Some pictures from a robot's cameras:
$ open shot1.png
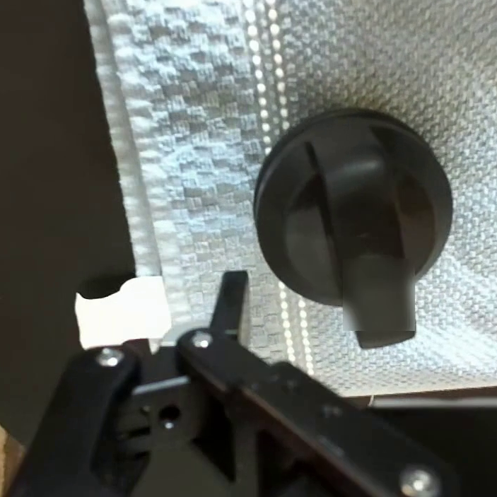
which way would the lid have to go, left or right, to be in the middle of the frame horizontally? Left
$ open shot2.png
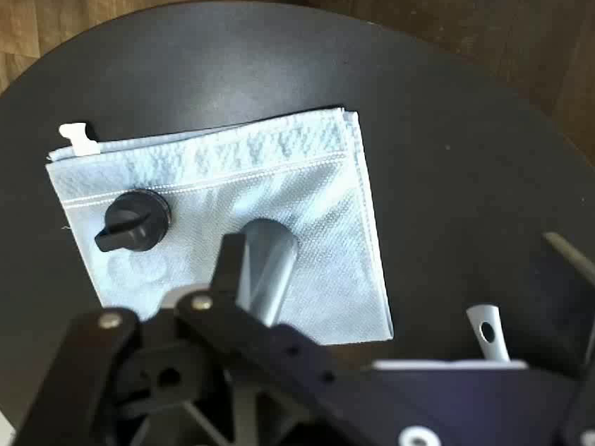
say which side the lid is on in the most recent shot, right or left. Left
